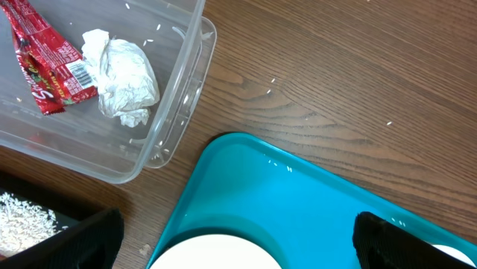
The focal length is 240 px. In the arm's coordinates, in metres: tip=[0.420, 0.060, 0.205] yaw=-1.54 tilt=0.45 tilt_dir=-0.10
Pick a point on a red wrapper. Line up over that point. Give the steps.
Red wrapper: pixel (50, 59)
Going straight down, the gripper lands at: (227, 160)
Gap right in the picture ≈ -0.181 m
Gap up in the picture ≈ 0.106 m
Picture right, in the arm's axes = (cos(yaw), sin(yaw)) = (cos(-1.54), sin(-1.54)) = (0.031, -1.000)
Picture up, in the arm's axes = (-sin(yaw), cos(yaw)) = (1.000, 0.031)
Move = gap right × picture right + gap up × picture up = -0.181 × (0.031, -1.000) + 0.106 × (1.000, 0.031) = (0.100, 0.184) m
Target = tip + move = (0.420, 0.060) + (0.100, 0.184) = (0.520, 0.244) m
Length of the move = √(0.100² + 0.184²) = 0.209 m
Lined up before the move (within 0.02 m)? 0.209 ≥ 0.02, so no
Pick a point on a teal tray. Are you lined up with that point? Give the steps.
Teal tray: pixel (261, 196)
Going straight down, the gripper lands at: (227, 160)
Gap right in the picture ≈ 0.043 m
Gap up in the picture ≈ -0.046 m
Picture right, in the arm's axes = (cos(yaw), sin(yaw)) = (cos(-1.54), sin(-1.54)) = (0.031, -1.000)
Picture up, in the arm's axes = (-sin(yaw), cos(yaw)) = (1.000, 0.031)
Move = gap right × picture right + gap up × picture up = 0.043 × (0.031, -1.000) + (-0.046) × (1.000, 0.031) = (-0.045, -0.044) m
Target = tip + move = (0.420, 0.060) + (-0.045, -0.044) = (0.375, 0.016) m
Length of the move = √((-0.045)² + (-0.044)²) = 0.063 m
Lined up (within 0.02 m)? 0.063 ≥ 0.02, so no
